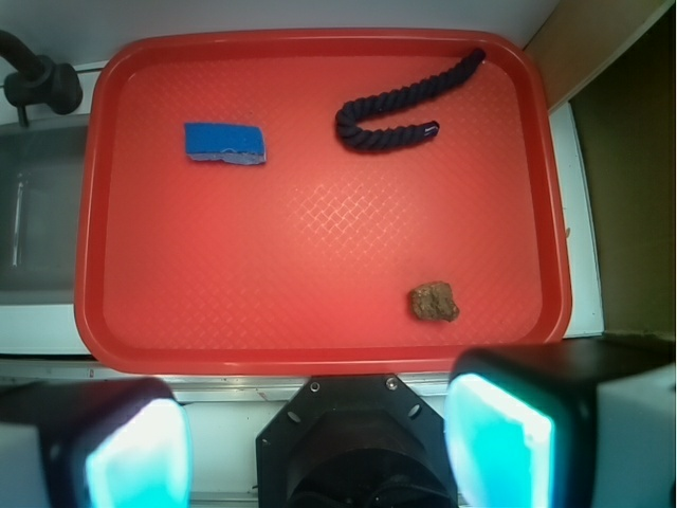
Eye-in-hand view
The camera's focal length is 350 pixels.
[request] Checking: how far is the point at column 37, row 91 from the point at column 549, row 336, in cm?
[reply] about 48.2 cm
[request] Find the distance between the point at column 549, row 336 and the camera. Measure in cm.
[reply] about 27.9 cm
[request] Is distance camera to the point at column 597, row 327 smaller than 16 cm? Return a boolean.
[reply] false
